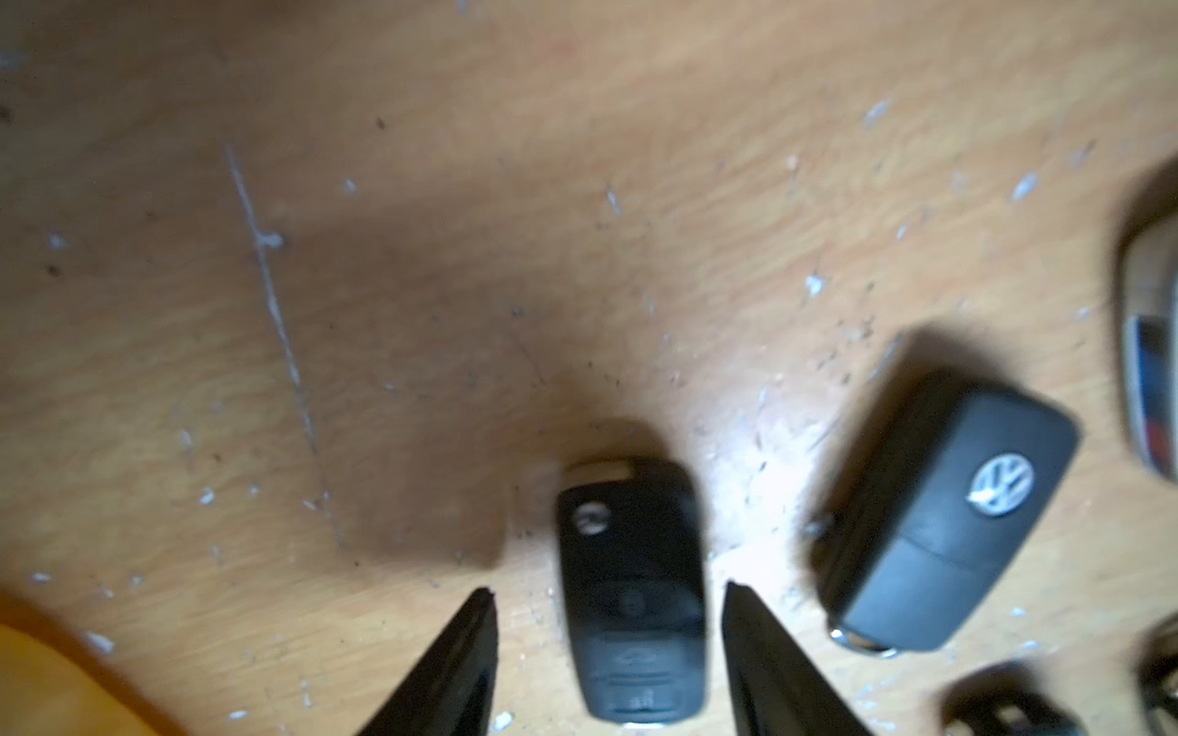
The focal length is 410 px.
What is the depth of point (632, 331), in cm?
8.9
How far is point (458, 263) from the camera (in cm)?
8.4
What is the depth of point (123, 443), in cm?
9.1
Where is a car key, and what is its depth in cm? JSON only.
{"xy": [632, 574], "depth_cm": 8.4}
